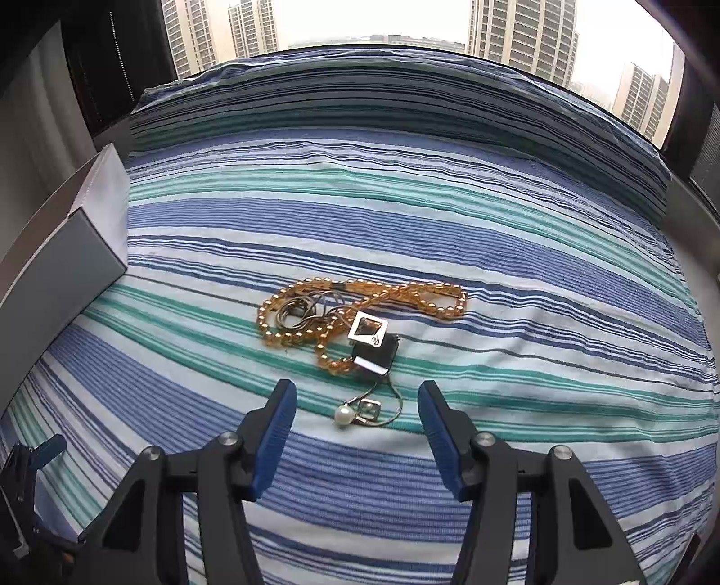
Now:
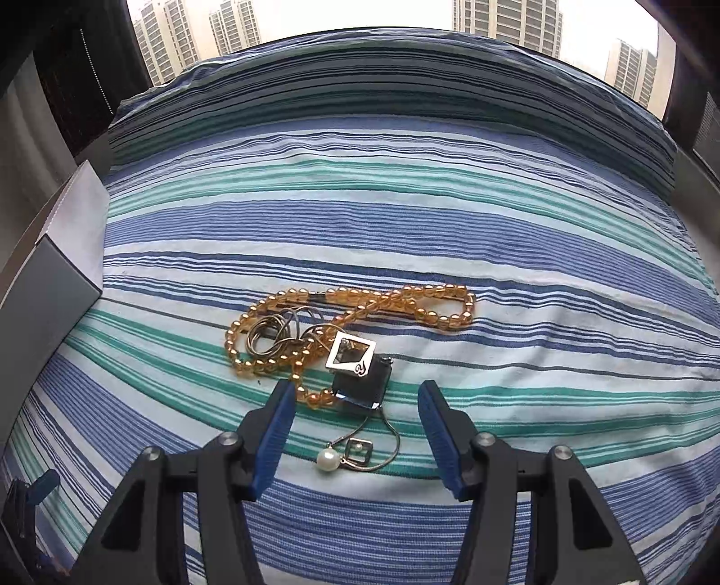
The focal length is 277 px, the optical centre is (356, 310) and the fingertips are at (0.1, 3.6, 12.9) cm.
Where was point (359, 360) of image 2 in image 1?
[374, 333]
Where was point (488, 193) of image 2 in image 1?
[485, 211]
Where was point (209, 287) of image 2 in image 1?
[240, 271]
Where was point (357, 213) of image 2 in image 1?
[373, 220]
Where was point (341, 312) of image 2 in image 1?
[359, 298]
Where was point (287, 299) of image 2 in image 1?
[313, 286]
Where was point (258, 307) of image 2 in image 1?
[287, 290]
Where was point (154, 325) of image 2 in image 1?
[185, 301]
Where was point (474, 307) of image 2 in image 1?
[466, 303]
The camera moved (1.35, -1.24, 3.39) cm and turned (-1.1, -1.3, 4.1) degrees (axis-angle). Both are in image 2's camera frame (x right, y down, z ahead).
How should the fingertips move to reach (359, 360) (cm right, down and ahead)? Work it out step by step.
Same point in image 1: (374, 333)
Lens distortion: small
Without the rotation = (374, 333) rotated by (1.1, 1.3, -4.1) degrees = (382, 326)
Shift in y = 326 - 360 = -34 px
Pixels from centre = 326 - 310 = 16 px
Depth = (focal length · move down - pixels from centre · move ahead) / shift = (277 · (-1.24) - 16 · 3.39) / (-34) = (-343.48 - 54.24) / (-34) = -397.72 / (-34) = 11.7 cm
Right of the camera = (x - centre x) · depth / focal length = (359 - 356) · 11.7 / 277 = 0.1 cm
Down from the camera = (y - centre y) · depth / focal length = (360 - 310) · 11.7 / 277 = 2.1 cm
From the fingertips = (right, down, depth) - fingertips = (0.1, 2.1, 11.7) - (0.1, 3.6, 12.9) = (0.0, -1.5, -1.2) cm
Between the fingers? maybe
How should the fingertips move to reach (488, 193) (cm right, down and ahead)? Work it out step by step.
Same point in image 1: (485, 211)
Lens distortion: too large to triangulate
Estimated depth ≈ 19.8 cm
Right of the camera ≈ 11.0 cm
Down from the camera ≈ -9.8 cm
From the fingertips = (right, down, depth) - fingertips = (11.0, -9.8, 19.8) - (0.1, 3.6, 12.9) = (10.9, -13.4, 6.9) cm
Between the fingers? no
